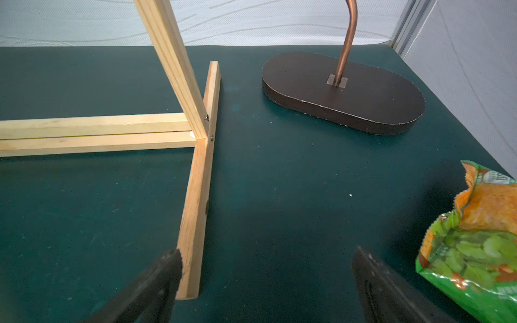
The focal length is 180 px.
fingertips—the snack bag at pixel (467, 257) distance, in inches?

Roughly 5.4 inches.

